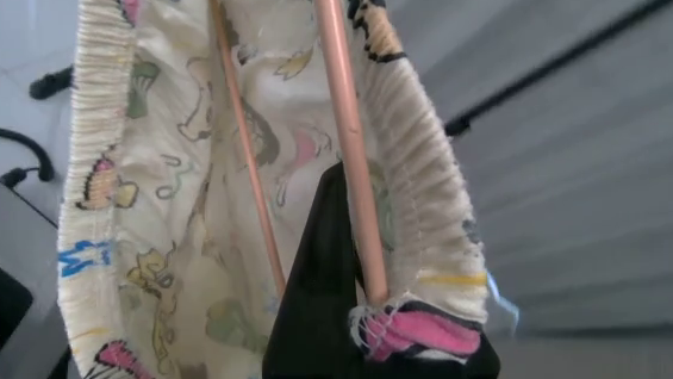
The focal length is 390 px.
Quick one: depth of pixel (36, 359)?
Around 23.8 in.
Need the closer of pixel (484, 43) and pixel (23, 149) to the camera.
Closer: pixel (23, 149)
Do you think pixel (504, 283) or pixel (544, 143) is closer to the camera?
Pixel (544, 143) is in front.
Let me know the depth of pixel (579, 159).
It's about 47.7 in away.
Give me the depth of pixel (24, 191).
It's 34.0 in away.
